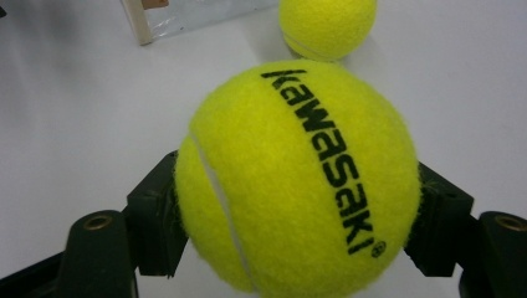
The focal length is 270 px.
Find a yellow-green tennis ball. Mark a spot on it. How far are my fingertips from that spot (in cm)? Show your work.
Where the fingertips would meet: at (284, 164), depth ≈ 11.2 cm
Yellow-green tennis ball: at (326, 25), depth ≈ 16.3 cm
Forward = object depth - fingertip depth = 16.3 - 11.2 = 5.1 cm
Right of the fingertips ≈ 3.0 cm
Down from the fingertips ≈ -8.1 cm
Total distance = √(forward² + right² + down²) = √(5.1² + 3.0² + (-8.1)²) = 10.0 cm
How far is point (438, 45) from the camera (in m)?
0.228
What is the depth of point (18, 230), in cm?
16.1
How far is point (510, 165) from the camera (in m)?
0.193
